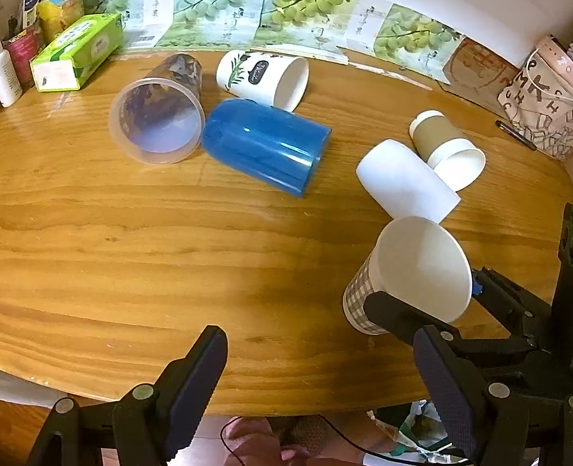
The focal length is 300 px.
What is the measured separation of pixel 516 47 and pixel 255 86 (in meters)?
0.540

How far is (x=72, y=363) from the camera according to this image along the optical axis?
0.172 metres

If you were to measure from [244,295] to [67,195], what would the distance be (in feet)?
0.667

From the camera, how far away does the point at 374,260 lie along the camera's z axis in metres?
0.166

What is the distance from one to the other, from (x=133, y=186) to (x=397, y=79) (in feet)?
1.356

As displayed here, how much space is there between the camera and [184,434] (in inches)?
2.61

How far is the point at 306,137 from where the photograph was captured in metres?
0.227

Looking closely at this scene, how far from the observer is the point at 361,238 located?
0.864 ft

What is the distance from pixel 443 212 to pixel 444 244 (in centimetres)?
6.5

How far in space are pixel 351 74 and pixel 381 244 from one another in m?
0.337

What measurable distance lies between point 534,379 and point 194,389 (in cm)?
14.7

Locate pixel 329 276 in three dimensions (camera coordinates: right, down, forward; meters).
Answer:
(0.035, 0.035, 0.241)

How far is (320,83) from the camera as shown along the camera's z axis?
368 millimetres

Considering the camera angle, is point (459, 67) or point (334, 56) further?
point (459, 67)

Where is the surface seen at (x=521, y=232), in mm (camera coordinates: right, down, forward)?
(314, -6, 314)

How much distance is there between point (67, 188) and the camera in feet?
0.781

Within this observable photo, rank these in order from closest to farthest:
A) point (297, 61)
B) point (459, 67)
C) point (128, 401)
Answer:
point (128, 401) < point (297, 61) < point (459, 67)

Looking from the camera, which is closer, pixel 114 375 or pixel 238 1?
pixel 114 375

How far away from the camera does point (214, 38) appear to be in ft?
1.278

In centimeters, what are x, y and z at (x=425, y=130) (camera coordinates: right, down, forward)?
(15.3, -11.8, 29.8)

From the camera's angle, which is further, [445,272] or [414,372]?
[414,372]

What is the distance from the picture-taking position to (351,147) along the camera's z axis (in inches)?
12.43

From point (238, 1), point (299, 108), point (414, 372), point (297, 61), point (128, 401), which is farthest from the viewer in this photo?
point (238, 1)
